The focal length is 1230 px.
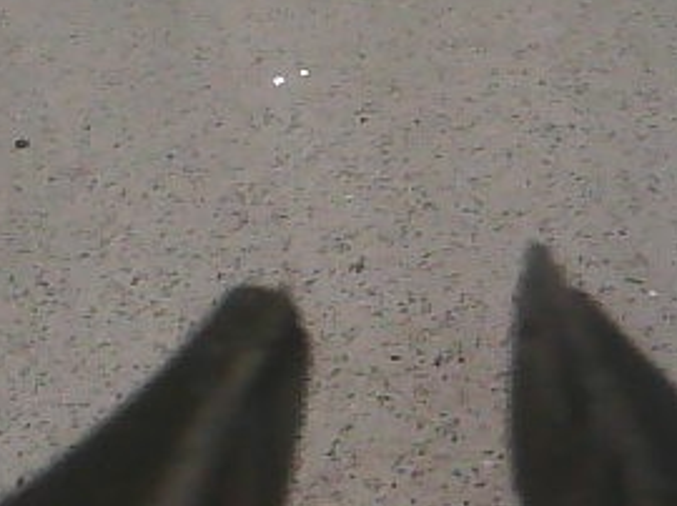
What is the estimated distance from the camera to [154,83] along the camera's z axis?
1.837 feet

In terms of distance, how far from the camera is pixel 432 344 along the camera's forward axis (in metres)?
0.383

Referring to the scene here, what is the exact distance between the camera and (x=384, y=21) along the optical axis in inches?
22.30

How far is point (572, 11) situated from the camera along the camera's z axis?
0.535m

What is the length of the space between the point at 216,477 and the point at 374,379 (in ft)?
0.955

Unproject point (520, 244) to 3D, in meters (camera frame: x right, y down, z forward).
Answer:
(0.061, -0.003, 0.412)

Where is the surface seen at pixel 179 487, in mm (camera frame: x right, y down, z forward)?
(-10, 15, 82)

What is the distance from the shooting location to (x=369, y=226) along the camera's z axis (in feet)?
1.436

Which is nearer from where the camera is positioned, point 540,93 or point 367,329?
point 367,329

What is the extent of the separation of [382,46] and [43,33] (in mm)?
191

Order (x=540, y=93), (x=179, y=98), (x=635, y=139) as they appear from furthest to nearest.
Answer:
(x=179, y=98)
(x=540, y=93)
(x=635, y=139)

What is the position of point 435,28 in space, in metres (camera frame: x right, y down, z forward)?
(0.044, -0.101, 0.549)

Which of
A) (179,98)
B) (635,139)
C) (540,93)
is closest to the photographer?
(635,139)

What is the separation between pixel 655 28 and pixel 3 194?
0.279m

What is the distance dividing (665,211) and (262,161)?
0.162 meters

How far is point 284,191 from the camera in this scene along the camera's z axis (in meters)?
0.466

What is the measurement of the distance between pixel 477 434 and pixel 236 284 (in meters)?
0.114

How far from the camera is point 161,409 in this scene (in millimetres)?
92

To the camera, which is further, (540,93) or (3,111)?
(3,111)

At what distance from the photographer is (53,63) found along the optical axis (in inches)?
23.54

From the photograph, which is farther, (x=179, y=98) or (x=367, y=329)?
(x=179, y=98)

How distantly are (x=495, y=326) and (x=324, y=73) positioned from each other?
19.1 cm

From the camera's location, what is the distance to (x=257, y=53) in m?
0.565
